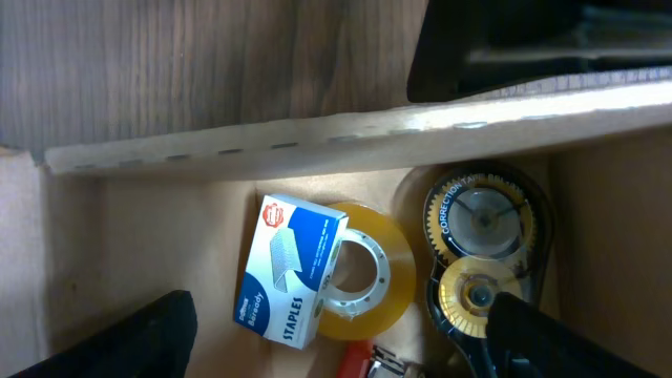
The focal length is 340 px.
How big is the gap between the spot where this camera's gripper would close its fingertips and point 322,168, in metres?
0.05

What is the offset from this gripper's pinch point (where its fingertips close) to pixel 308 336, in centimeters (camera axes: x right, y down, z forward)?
(-1.0, 2.0, 2.9)

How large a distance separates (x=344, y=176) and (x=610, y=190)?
0.305 feet

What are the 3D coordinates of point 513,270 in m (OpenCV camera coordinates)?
(0.064, 0.029, 0.123)

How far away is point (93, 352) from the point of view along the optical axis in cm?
6.1

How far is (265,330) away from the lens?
123 mm

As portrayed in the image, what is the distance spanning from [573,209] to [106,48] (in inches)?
9.11

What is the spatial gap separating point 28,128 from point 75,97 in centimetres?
3.5

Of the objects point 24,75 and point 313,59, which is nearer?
point 313,59

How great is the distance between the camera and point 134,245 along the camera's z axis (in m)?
0.08

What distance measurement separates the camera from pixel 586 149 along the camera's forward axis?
11.1 cm

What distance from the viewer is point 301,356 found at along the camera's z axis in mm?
155

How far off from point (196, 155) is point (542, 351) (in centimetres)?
8.0

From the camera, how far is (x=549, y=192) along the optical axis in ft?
0.44

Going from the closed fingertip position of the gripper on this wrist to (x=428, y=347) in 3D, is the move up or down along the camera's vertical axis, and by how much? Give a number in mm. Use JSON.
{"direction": "down", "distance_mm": 33}

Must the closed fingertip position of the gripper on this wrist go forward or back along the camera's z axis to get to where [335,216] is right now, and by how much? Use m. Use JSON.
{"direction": "forward", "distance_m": 0.024}

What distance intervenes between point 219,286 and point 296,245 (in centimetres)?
3.1

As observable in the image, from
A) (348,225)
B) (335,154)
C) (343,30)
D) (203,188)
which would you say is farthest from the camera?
(343,30)

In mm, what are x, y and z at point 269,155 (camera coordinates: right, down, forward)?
(-14, -7, 69)

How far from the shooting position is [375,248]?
13.4 cm

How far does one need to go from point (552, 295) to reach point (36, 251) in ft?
0.54

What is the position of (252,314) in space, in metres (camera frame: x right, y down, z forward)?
(-0.032, 0.046, 0.125)

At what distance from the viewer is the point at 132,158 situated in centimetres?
6.3

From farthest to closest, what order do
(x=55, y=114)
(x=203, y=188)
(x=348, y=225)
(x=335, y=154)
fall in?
(x=55, y=114) > (x=348, y=225) > (x=203, y=188) > (x=335, y=154)

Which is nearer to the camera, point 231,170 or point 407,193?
point 231,170

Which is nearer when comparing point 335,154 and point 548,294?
point 335,154

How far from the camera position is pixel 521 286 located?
0.12m
